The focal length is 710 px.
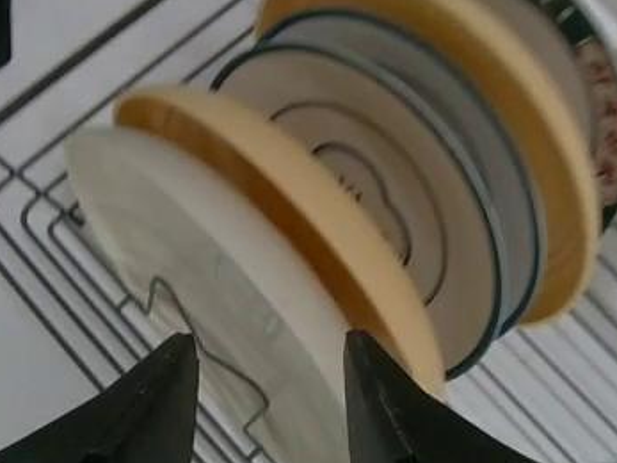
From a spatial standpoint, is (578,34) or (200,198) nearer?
(200,198)

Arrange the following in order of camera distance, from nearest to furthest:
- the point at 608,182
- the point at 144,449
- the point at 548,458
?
the point at 144,449
the point at 608,182
the point at 548,458

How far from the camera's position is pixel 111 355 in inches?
15.68

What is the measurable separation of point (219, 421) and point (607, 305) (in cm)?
23.7

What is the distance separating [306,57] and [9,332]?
235mm

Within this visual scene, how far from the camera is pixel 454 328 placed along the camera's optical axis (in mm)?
321

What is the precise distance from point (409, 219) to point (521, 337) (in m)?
0.144

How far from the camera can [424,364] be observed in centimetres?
24.5

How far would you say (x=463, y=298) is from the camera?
1.027 feet

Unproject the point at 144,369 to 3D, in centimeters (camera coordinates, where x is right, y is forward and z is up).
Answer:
(-2.7, 11.9, -2.3)

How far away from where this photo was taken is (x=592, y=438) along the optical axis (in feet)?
1.346

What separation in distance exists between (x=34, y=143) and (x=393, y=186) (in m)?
0.235

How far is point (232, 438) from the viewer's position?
1.281ft

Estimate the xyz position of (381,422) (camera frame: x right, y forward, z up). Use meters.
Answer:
(0.010, 0.094, -0.026)

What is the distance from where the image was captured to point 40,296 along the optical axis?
40.8 centimetres

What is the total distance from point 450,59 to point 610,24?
274 millimetres

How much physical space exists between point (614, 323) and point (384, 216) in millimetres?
181

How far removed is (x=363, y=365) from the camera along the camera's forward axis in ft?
0.398

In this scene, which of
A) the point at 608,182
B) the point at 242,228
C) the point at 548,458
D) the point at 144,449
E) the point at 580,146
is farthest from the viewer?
the point at 548,458

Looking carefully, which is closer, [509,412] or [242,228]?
[242,228]

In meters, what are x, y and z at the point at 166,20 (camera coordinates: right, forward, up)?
(-0.091, 0.461, 0.135)

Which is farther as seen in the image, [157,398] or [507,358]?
[507,358]

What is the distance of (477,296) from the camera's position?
30.3cm
